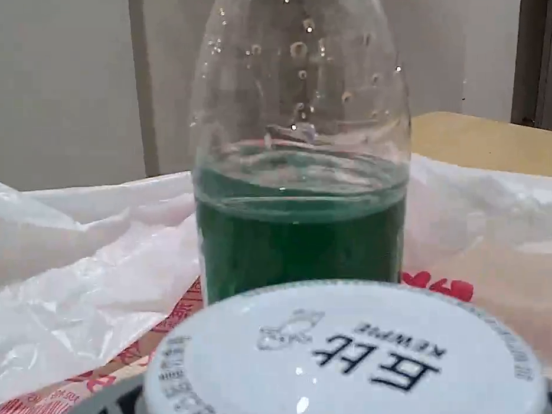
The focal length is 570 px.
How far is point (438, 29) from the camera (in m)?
2.408
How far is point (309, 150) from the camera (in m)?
0.141
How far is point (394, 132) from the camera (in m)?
0.154
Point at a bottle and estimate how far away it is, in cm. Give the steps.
Pixel: (297, 103)
Edge pixels: (196, 70), (395, 51)
Apparent size = √((395 − 196)² + (70 − 51)²) = 200 px
Actual size ≈ 5.3 cm
Distance = focal length × actual size ÷ apparent size = 570 × 5.3 ÷ 200 = 15.1 cm
